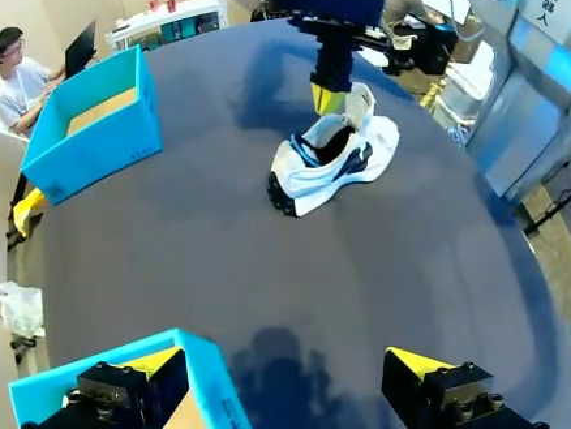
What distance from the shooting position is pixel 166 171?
0.51 m

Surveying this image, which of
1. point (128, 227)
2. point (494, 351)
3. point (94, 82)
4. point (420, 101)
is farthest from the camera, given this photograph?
point (420, 101)

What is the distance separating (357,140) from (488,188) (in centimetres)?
35.8

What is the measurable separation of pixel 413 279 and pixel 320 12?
384 mm

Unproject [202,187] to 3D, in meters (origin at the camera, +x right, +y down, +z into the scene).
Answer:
(-0.150, -0.052, 0.486)

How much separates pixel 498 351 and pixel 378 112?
567mm

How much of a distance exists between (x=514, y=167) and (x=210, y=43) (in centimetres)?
112.0

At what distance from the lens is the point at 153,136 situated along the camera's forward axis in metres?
0.50

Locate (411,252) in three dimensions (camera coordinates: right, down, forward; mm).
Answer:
(207, 58, 418)

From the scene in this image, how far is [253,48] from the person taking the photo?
0.79 meters

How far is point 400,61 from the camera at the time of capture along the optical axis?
2.09 m

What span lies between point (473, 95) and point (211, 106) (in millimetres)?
1575

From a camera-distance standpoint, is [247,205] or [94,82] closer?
[247,205]

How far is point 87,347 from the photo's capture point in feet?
1.07

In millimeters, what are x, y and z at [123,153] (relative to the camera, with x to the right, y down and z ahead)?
(-334, -136, 492)

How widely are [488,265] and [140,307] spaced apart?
608 millimetres

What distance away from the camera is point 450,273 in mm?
397

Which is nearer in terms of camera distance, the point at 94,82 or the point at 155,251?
the point at 155,251

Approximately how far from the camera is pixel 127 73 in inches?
25.56

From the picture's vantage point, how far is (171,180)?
49.7cm

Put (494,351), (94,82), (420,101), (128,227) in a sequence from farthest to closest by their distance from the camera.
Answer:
(420,101) → (94,82) → (128,227) → (494,351)

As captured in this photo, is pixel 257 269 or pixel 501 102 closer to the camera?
pixel 257 269

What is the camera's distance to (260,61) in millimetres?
735
